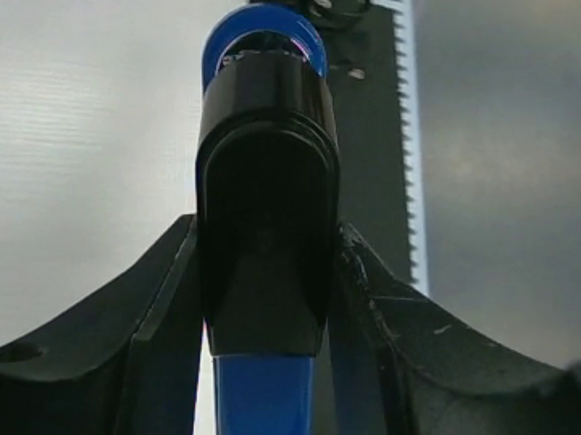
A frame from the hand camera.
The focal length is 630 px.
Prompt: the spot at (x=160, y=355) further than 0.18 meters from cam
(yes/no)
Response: no

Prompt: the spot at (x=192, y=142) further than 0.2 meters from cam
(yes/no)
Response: yes

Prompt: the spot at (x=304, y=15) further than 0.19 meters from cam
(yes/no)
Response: yes

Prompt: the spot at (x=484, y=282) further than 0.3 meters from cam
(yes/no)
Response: yes

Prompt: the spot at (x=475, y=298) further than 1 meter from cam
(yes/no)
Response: no

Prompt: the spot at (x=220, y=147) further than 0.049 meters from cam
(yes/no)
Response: yes

